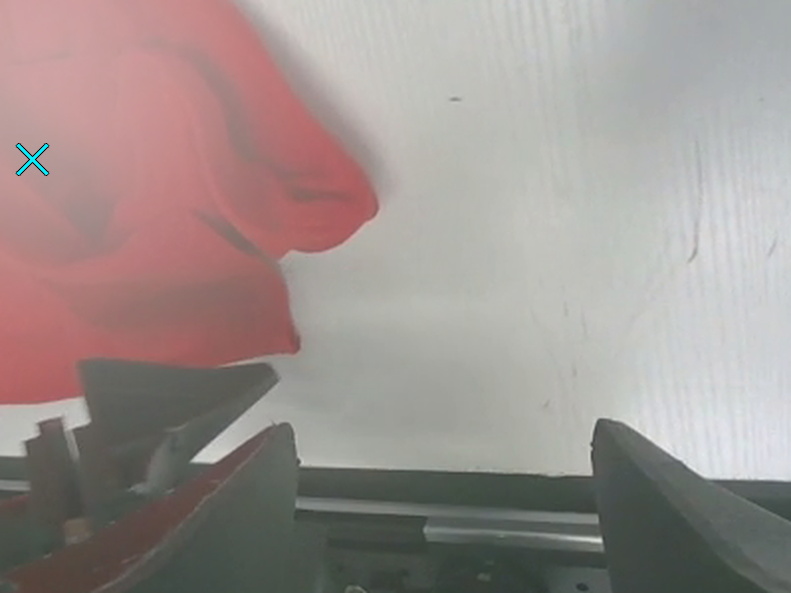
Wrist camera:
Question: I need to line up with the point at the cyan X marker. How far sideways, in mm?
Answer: Left by 185 mm

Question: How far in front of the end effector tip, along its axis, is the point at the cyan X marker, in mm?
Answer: About 200 mm

